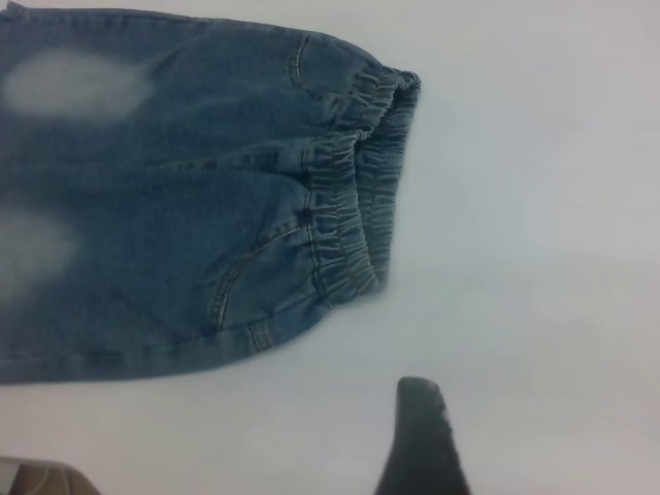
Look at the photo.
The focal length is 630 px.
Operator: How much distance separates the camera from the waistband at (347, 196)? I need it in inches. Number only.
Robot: 19.5
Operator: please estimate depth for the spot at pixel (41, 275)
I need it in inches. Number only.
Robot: 19.8
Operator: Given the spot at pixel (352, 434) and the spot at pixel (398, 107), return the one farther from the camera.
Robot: spot at pixel (398, 107)
